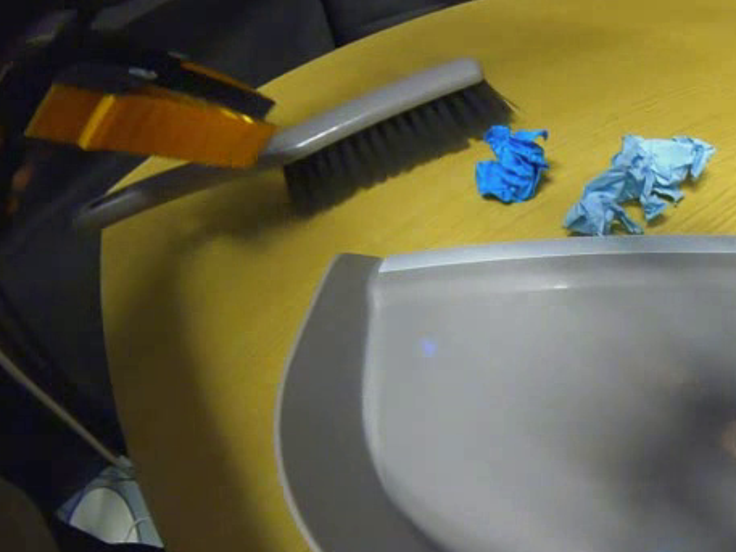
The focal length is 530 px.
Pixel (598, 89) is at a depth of 13.0 in.
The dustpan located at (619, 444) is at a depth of 5.3 in.
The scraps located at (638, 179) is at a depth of 8.3 in.
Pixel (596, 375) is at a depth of 5.9 in.
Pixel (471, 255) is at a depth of 7.3 in.
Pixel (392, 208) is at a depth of 12.1 in.
